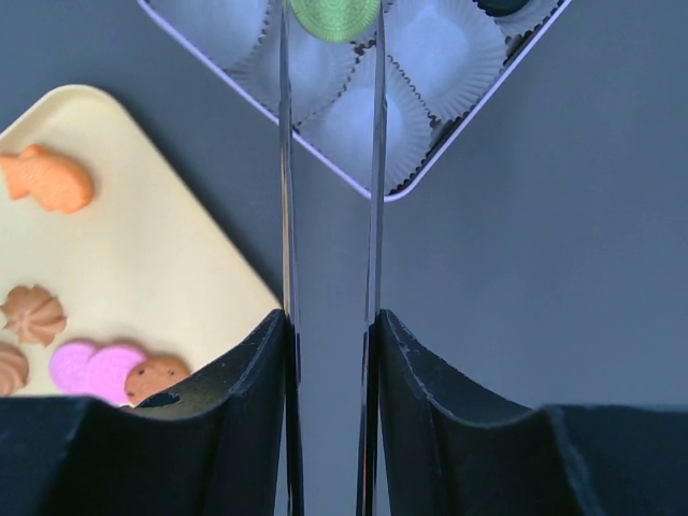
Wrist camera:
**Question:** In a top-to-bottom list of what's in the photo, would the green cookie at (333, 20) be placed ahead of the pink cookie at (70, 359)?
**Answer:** yes

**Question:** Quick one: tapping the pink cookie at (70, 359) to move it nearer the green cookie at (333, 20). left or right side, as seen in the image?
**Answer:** left

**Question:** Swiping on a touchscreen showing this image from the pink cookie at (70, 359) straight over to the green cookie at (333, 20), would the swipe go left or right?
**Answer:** right

